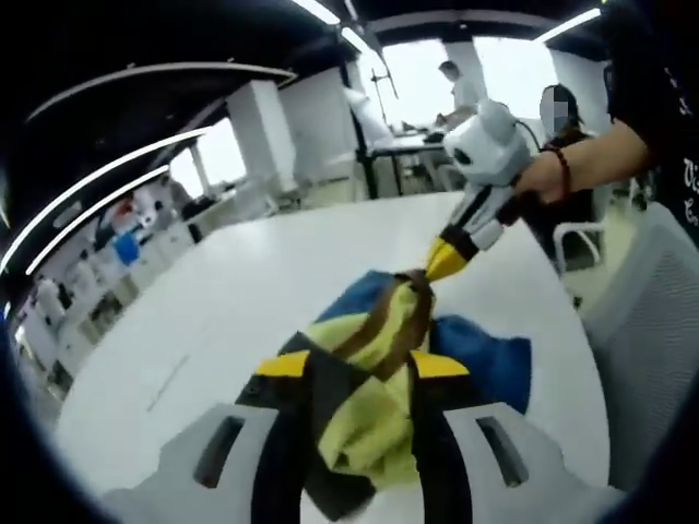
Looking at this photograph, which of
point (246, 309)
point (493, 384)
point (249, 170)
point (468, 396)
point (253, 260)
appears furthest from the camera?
point (249, 170)

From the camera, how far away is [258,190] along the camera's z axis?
240.5 centimetres

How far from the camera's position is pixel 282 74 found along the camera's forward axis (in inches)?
130.90

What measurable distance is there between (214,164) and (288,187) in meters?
2.480

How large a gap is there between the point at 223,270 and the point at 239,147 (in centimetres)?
430.1

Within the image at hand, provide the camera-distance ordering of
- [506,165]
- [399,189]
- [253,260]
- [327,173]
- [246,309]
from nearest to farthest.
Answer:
[506,165] → [246,309] → [253,260] → [399,189] → [327,173]

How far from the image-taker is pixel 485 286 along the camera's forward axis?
27.6cm

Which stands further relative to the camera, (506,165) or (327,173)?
(327,173)

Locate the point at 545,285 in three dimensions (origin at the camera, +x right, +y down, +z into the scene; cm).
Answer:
(25.4, 3.9, 23.7)

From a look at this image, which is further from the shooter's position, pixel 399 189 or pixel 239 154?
pixel 239 154

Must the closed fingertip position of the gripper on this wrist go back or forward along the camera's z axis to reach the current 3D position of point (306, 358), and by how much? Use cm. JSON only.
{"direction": "back", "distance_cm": 2.9}

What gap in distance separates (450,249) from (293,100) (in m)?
5.157

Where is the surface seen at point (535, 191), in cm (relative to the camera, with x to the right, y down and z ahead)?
(18.6, -6.8, 18.3)

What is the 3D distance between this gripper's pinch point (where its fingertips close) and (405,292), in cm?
10.6

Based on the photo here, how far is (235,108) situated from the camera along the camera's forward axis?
3278 mm

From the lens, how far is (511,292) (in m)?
0.251

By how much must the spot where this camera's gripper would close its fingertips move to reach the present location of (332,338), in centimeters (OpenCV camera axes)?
(-2.0, 2.3, 7.4)

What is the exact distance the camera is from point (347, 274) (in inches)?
15.28

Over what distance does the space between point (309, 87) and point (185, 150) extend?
352.6 centimetres

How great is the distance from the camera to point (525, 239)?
0.331 meters

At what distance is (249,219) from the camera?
7.555 ft

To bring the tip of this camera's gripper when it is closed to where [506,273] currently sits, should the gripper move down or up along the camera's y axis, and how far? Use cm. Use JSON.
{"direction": "up", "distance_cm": 2.6}

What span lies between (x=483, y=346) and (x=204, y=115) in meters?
5.770

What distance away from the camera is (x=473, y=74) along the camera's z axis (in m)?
2.775

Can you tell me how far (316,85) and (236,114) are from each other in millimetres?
1682

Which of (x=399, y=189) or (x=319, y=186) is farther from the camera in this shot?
(x=319, y=186)

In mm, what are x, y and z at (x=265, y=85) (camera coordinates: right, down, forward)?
(-1749, -3248, 3270)
